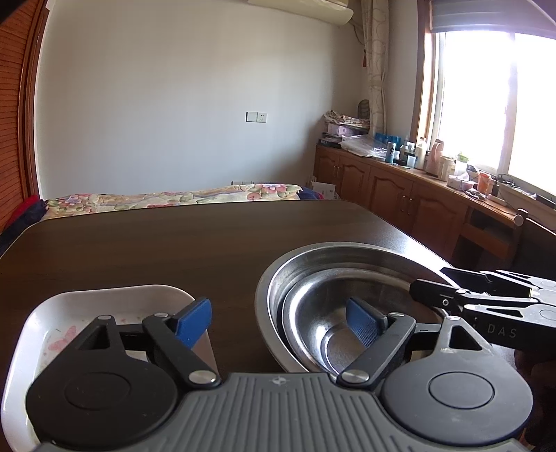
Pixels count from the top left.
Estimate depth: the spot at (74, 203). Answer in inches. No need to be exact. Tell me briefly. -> Around 38 in.
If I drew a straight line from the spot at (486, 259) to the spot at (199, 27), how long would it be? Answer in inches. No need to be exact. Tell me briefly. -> About 94 in.
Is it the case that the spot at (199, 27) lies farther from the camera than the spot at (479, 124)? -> Yes.
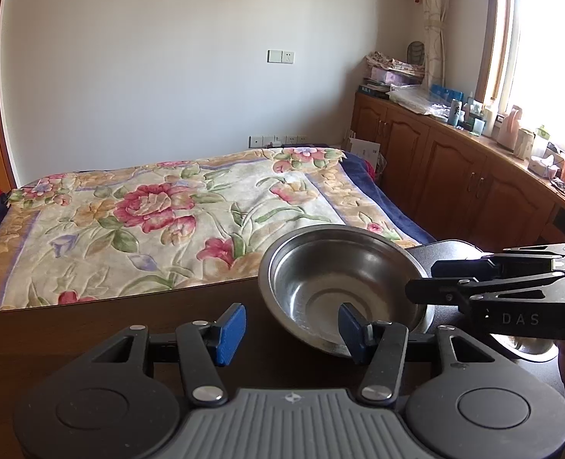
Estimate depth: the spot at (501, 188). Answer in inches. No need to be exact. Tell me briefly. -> Around 36 in.
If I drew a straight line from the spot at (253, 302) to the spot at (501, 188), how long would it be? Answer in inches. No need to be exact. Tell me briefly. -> About 47 in.
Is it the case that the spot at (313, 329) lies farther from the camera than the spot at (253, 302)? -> No.
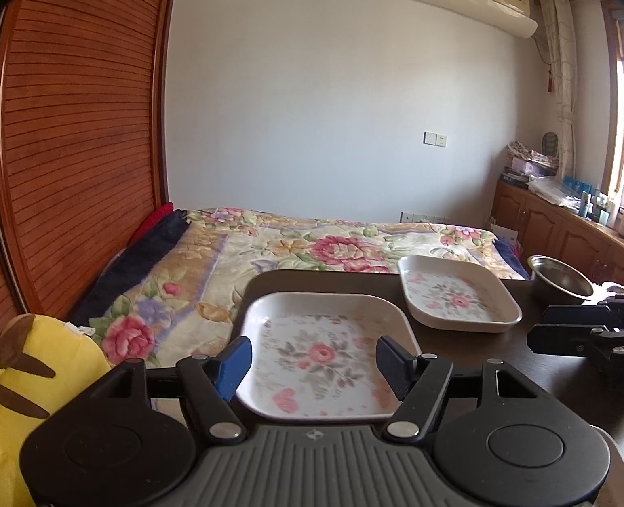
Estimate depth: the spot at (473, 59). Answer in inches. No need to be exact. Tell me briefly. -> Around 63 in.
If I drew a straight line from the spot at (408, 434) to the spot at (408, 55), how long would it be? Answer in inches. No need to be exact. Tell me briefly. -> About 85 in.
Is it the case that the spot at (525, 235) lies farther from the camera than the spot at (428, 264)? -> Yes.
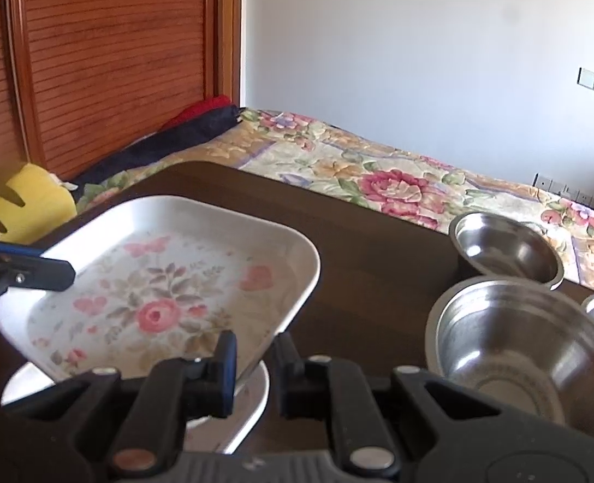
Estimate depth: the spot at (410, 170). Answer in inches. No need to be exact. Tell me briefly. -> Around 50 in.
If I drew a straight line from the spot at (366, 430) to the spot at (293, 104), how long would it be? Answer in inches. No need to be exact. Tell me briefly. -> About 92 in.
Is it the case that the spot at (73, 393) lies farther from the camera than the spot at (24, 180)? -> No.
